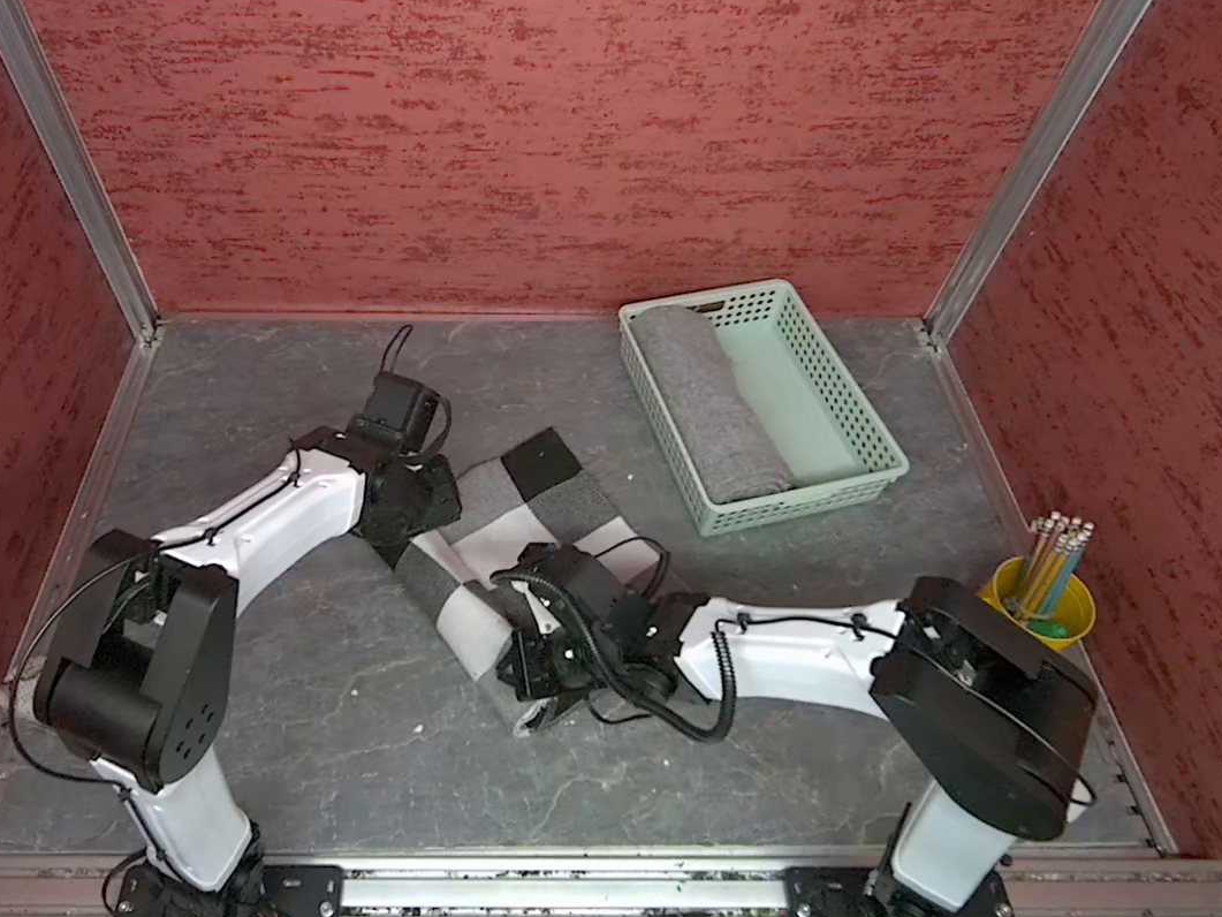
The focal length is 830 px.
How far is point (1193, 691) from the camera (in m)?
0.818
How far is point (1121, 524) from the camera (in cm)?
91.4
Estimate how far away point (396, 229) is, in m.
1.143
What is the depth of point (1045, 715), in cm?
48.0
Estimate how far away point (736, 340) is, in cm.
120.1
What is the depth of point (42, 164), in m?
1.011
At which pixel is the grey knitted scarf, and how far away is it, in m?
(687, 350), 1.088 m
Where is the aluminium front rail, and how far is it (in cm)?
(59, 912), 76.9 cm
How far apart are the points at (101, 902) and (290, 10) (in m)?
0.897
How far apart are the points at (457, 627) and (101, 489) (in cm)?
52.7
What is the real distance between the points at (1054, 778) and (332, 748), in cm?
63.7
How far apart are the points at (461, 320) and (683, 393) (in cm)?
36.8
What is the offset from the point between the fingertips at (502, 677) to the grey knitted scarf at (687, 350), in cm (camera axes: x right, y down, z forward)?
23.9, -35.6, 21.1
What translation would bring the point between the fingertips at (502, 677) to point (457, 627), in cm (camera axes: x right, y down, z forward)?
-4.8, -5.1, 0.8
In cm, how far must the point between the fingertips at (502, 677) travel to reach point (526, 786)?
10.6
